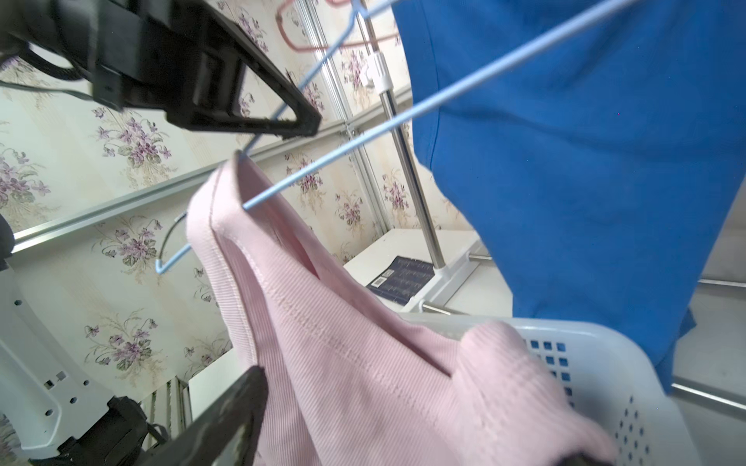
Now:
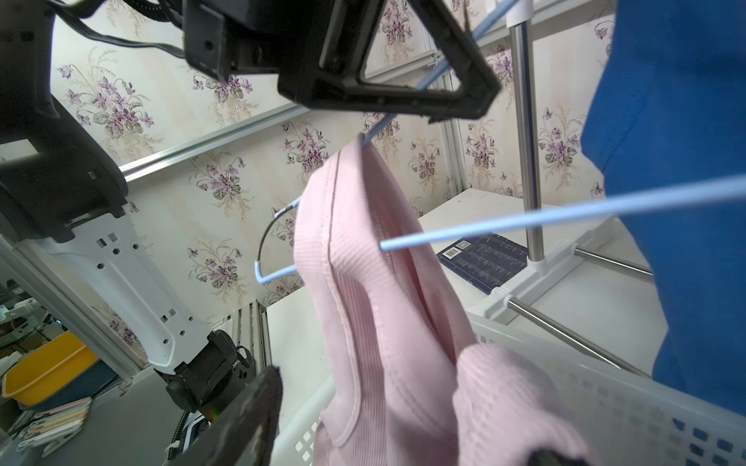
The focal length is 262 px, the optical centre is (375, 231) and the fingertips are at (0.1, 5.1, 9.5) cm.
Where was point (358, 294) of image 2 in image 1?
[238, 255]
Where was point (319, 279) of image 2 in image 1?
[205, 246]
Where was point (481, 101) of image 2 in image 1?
[309, 124]
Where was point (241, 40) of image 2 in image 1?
[134, 87]
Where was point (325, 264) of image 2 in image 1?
[208, 231]
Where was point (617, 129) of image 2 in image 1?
[428, 145]
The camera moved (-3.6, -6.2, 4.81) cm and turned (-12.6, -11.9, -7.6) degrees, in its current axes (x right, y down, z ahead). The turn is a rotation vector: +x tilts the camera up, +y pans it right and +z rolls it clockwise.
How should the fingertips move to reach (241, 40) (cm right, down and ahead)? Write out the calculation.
Same point in image 1: (134, 87)
Lens distortion: small, but non-square pixels can throw off triangulation
Depth ≈ 8.6 cm
Right of the camera ≈ -4.4 cm
Down from the camera ≈ -5.9 cm
Offset = (right, down, depth) - fingertips = (-4.4, -5.9, 8.6) - (0.1, 5.1, 9.5) = (-4.5, -11.0, -0.9) cm
Between the fingers? no
